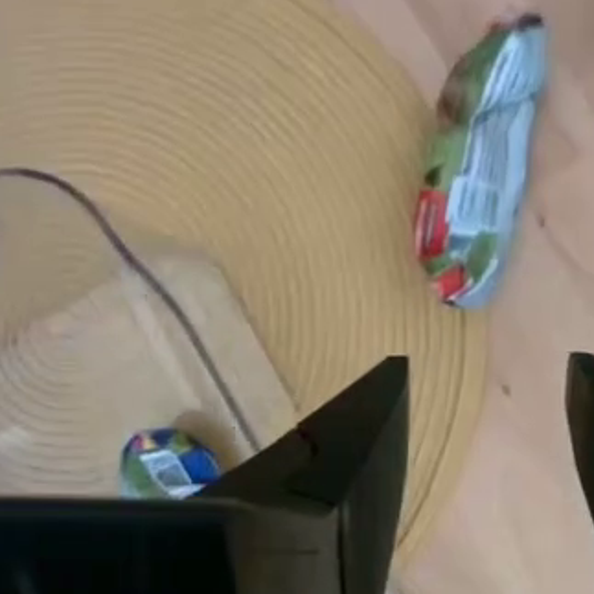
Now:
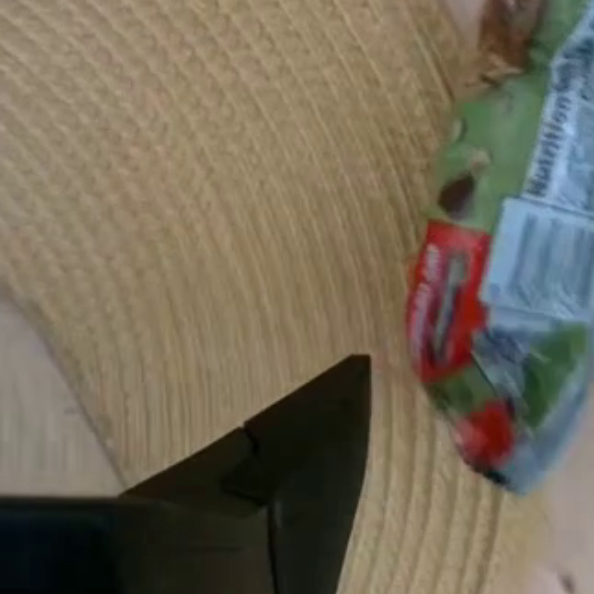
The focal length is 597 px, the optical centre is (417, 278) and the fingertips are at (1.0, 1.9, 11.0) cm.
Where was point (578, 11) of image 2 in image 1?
[479, 99]
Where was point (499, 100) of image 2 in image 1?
[447, 137]
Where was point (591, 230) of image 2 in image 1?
[492, 190]
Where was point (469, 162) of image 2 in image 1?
[437, 162]
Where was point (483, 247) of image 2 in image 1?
[445, 197]
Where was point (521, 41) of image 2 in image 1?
[455, 112]
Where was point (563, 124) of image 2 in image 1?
[475, 145]
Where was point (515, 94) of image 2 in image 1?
[454, 134]
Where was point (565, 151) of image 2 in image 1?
[477, 157]
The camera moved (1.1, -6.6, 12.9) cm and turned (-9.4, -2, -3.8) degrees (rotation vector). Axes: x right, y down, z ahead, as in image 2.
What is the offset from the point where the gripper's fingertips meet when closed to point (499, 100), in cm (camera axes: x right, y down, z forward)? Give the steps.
Match in image 1: (447, 137)
Lens distortion: small
Without the rotation = (447, 137) rotated by (9.4, 2, 3.8) degrees = (483, 31)
Shift in y = 31 − 100 = -69 px
Pixels from centre = 31 − 278 = -247 px
Depth = (focal length × move down − pixels from centre × move ahead) / shift = (597 × (-6.6) − (-247) × 12.9) / (-69) = (-3940.2 − (-3186.3)) / (-69) = -753.9 / (-69) = 10.9 cm
Right of the camera = (x − centre x) × depth / focal length = (499 − 417) × 10.9 / 597 = 1.5 cm
Down from the camera = (y − centre y) × depth / focal length = (100 − 278) × 10.9 / 597 = -3.2 cm
Offset = (right, down, depth) − fingertips = (1.5, -3.2, 10.9) − (1.0, 1.9, 11.0) = (0.5, -5.1, -0.1) cm
Would the fingertips close on that exact spot? no
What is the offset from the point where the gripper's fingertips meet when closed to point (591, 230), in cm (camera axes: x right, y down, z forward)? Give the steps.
Match in image 1: (492, 190)
Lens distortion: small
Without the rotation = (492, 190) rotated by (9.4, 2, 3.8) degrees = (526, 92)
Shift in y = 92 − 230 = -138 px
Pixels from centre = 92 − 278 = -186 px
Depth = (focal length × move down − pixels from centre × move ahead) / shift = (597 × (-6.6) − (-186) × 12.9) / (-138) = (-3940.2 − (-2399.4)) / (-138) = -1540.8 / (-138) = 11.2 cm
Right of the camera = (x − centre x) × depth / focal length = (591 − 417) × 11.2 / 597 = 3.3 cm
Down from the camera = (y − centre y) × depth / focal length = (230 − 278) × 11.2 / 597 = -0.9 cm
Offset = (right, down, depth) − fingertips = (3.3, -0.9, 11.2) − (1.0, 1.9, 11.0) = (2.3, -2.8, 0.2) cm
Would the fingertips close on that exact spot? no
